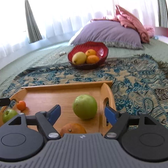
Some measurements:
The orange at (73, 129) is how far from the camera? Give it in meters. Around 0.164 m.
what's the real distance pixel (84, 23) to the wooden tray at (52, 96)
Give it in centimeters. Straight line: 143.3 cm.
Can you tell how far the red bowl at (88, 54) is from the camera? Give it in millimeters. That's 509 mm.
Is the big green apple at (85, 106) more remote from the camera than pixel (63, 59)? No
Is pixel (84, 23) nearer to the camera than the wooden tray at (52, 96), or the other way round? Should be the wooden tray at (52, 96).
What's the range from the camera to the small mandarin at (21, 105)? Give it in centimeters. About 27.7 cm from the camera.
